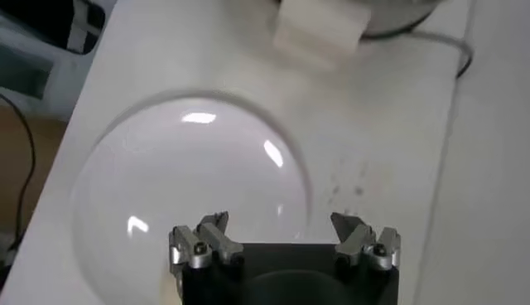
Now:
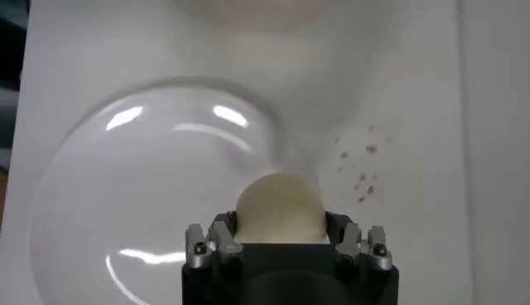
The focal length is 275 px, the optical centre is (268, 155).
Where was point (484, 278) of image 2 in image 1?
out of view
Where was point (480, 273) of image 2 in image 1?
out of view
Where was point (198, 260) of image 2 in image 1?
on the gripper
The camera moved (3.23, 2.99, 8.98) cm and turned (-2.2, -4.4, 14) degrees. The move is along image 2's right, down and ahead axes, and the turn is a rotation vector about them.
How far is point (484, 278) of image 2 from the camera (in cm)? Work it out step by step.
Match in image 1: out of view, so can't triangulate
Estimated depth ≈ 35.3 cm
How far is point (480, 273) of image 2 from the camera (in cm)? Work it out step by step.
Match in image 1: out of view, so can't triangulate
Estimated depth ≈ 35.2 cm
